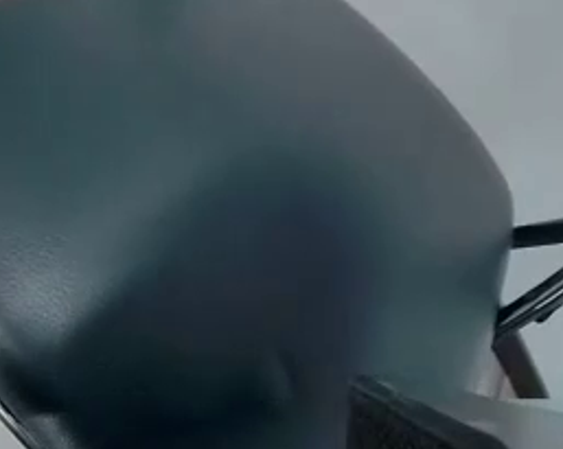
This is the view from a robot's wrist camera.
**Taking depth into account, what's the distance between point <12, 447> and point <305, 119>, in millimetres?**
Around 562 mm

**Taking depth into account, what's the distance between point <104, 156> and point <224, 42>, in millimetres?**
Around 74 mm

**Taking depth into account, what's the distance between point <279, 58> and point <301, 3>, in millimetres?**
Around 54 mm

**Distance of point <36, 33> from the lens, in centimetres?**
Around 11.5 cm

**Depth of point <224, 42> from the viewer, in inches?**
Around 5.4 in

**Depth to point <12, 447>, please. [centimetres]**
Around 31.6 cm

